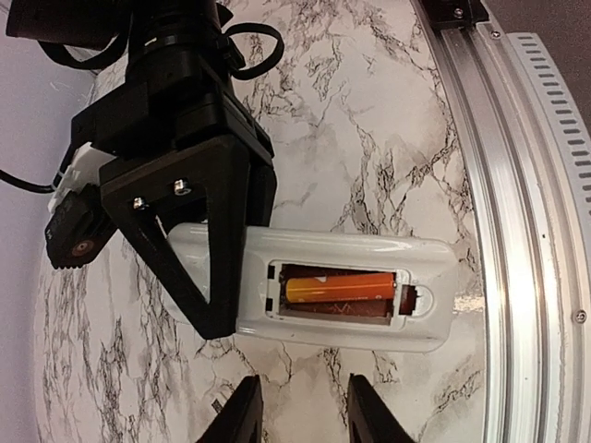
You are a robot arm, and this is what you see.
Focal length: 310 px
The picture puts pixel (464, 309) at a depth of 19.8 cm.
The picture puts pixel (495, 361) at a depth of 17.8 cm.
The picture puts pixel (161, 204) at a depth of 11.8 cm.
The picture puts pixel (275, 76) at a depth of 33.4 cm.
The picture puts pixel (461, 240) at a depth of 21.2 cm.
The picture puts pixel (311, 404) at a depth of 22.0 cm.
The distance between the lens and pixel (317, 69) is 31.2 cm.
Taking depth into account, pixel (317, 69) and pixel (275, 76) are 5.2 cm apart.
